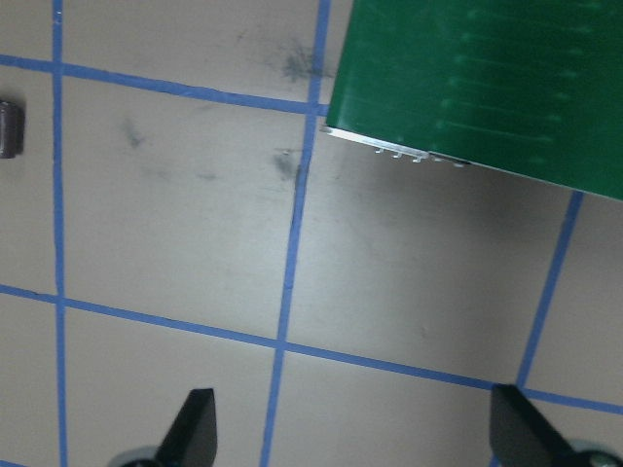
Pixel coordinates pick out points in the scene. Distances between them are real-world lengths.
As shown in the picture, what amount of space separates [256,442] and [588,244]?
1.299ft

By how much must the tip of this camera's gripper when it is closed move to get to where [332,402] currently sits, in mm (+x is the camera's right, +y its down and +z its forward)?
(6, 122, 317)

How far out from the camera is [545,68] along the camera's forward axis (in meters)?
0.316

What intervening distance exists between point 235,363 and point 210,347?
3.1 centimetres

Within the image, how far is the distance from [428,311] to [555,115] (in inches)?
8.28

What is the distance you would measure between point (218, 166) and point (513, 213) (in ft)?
0.908

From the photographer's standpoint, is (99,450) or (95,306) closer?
(95,306)

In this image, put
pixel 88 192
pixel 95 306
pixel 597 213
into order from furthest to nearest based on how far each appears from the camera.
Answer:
pixel 95 306, pixel 88 192, pixel 597 213

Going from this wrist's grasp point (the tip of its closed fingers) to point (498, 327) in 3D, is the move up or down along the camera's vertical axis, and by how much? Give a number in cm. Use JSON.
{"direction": "down", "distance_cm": 3.4}

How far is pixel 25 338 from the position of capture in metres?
0.501

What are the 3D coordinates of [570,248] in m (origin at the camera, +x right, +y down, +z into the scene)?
(0.234, 0.014, 0.412)

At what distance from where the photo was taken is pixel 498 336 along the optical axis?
440 millimetres

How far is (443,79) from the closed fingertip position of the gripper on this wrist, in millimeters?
248

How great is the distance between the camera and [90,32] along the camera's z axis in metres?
0.411

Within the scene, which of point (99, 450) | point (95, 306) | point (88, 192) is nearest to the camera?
point (88, 192)

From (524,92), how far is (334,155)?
0.164m

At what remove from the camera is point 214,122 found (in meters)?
0.419

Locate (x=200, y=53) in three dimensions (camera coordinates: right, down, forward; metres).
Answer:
(-0.104, -0.162, 0.405)

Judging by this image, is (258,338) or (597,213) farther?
(258,338)

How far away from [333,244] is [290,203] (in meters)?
0.057

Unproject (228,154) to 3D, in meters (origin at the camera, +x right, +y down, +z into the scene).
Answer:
(-0.083, -0.074, 0.425)

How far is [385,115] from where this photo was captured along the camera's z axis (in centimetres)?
33.1

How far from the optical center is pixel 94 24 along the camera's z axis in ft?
1.342

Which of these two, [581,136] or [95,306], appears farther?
[95,306]

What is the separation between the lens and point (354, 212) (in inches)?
16.75

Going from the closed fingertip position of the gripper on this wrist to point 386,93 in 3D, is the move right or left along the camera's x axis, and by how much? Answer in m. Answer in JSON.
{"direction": "right", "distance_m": 0.040}

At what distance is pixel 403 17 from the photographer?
31.7cm
